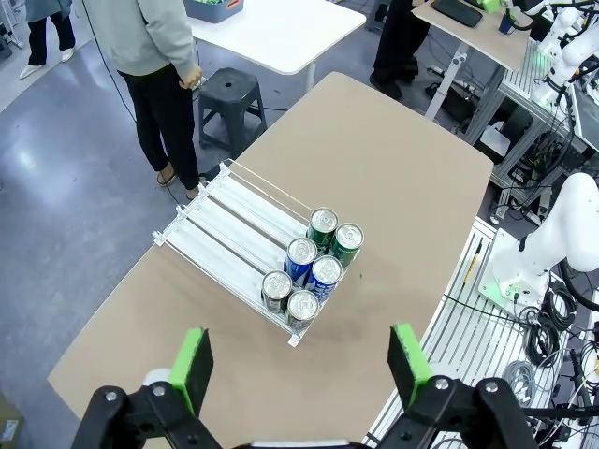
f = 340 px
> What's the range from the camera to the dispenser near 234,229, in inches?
28.9 inches
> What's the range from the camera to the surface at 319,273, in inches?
22.1 inches
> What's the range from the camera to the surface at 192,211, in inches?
29.2 inches
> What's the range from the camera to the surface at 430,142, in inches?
36.4 inches
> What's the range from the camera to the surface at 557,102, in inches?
51.2 inches
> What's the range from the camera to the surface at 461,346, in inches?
31.3 inches
